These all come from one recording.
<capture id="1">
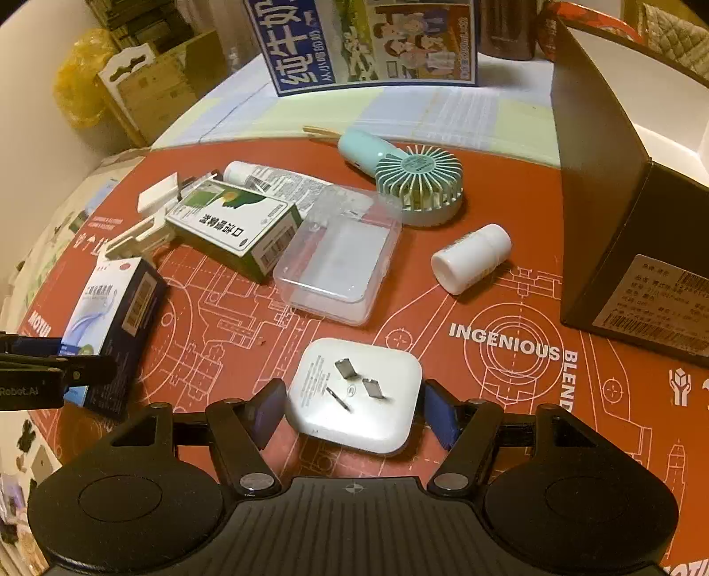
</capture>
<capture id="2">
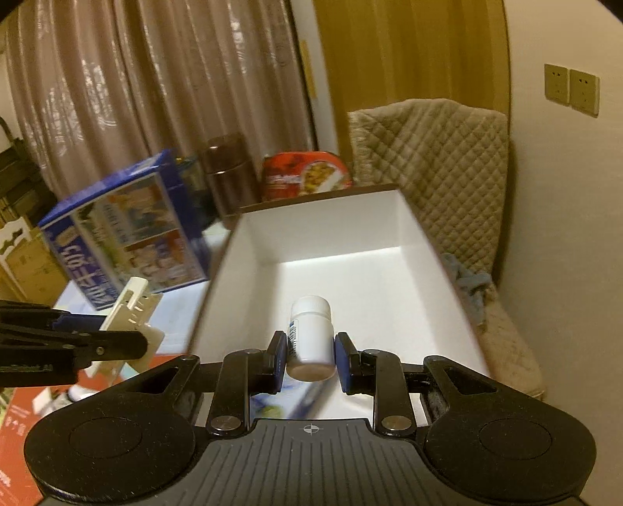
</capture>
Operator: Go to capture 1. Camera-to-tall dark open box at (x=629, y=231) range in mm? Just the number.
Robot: 96
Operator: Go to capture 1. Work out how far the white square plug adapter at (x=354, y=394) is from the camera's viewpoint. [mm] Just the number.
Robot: 128
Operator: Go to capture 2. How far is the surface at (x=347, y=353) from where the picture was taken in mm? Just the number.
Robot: 106
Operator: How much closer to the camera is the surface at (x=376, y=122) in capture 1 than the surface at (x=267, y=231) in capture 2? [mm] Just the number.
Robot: 139
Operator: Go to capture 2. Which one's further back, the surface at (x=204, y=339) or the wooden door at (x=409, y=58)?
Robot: wooden door at (x=409, y=58)
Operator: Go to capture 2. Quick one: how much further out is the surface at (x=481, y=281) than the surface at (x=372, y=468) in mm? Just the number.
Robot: 609
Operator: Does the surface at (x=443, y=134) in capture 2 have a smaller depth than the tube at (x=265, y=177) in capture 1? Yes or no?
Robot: no
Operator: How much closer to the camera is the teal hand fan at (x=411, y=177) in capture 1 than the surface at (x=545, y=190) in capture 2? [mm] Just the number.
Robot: 330
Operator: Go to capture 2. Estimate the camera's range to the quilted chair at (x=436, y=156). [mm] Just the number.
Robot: 598
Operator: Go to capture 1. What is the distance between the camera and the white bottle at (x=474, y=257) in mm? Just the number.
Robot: 176
